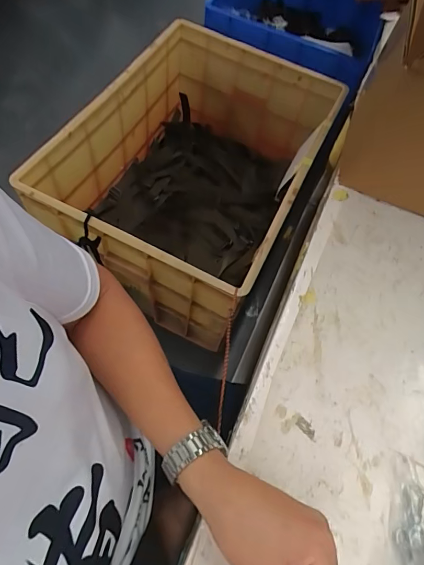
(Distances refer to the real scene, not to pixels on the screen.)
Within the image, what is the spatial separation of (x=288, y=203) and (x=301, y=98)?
1.781 feet

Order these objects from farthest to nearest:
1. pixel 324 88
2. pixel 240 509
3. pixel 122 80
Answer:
pixel 324 88
pixel 122 80
pixel 240 509

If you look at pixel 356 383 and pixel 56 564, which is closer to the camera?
pixel 56 564

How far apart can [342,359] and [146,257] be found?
21.26 inches

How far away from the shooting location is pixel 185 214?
1320 millimetres

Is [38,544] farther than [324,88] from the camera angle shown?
No

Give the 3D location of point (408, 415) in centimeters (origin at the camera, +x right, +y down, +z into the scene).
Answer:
(22.6, 15.2, 44.0)

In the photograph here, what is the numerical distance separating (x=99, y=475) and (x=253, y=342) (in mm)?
733

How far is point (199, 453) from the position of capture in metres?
0.335

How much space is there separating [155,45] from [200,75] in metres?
0.264

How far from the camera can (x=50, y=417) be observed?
0.874 feet

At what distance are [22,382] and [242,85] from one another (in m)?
1.350

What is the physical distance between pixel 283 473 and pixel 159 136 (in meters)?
1.352

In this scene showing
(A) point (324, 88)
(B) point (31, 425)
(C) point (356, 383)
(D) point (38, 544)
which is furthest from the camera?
(A) point (324, 88)

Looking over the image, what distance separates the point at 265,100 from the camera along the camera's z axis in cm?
135.3

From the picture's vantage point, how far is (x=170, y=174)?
4.635 ft

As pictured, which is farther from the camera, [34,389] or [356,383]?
[356,383]

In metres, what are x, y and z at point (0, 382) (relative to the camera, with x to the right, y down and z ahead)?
(-0.128, 0.060, 0.232)

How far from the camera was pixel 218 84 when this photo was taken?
4.503ft

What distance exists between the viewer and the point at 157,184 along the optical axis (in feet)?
4.435

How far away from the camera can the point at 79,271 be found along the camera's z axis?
368mm

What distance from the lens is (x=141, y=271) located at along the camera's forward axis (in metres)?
0.968

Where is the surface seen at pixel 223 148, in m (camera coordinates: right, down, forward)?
(0.046, -0.538, 1.510)
